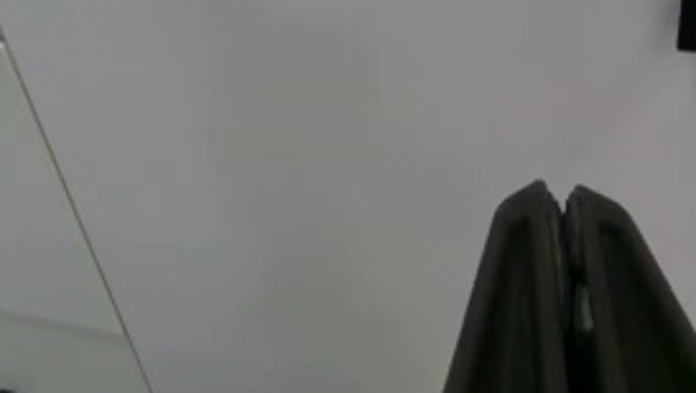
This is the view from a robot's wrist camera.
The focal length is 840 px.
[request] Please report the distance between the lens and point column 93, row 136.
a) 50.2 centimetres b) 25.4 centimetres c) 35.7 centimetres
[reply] a) 50.2 centimetres
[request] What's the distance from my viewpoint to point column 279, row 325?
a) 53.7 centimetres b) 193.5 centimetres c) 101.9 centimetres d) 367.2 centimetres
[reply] a) 53.7 centimetres
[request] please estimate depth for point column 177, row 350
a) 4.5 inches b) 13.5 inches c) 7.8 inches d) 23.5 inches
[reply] d) 23.5 inches
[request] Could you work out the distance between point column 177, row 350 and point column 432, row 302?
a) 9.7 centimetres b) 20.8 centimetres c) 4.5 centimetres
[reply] b) 20.8 centimetres
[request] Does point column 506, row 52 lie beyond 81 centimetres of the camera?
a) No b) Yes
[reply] a) No
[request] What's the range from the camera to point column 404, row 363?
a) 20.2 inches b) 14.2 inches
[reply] a) 20.2 inches
